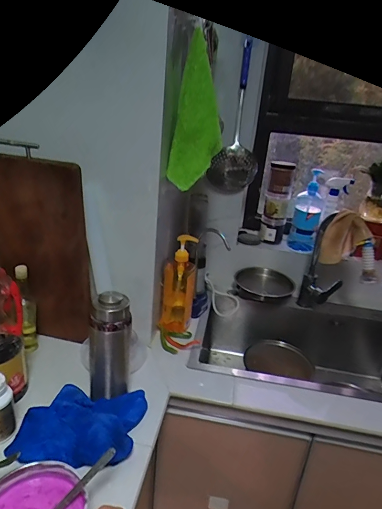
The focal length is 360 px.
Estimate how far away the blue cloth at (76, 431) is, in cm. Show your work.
Edge pixels: (4, 455), (144, 394)
Physical span ≈ 28.1 cm
Span in the image = √((144 − 4)² + (455 − 394)²) = 153 px
Distance from the camera = focal length × physical span / span in the image = 360 × 28.1 / 153 = 66.1 cm
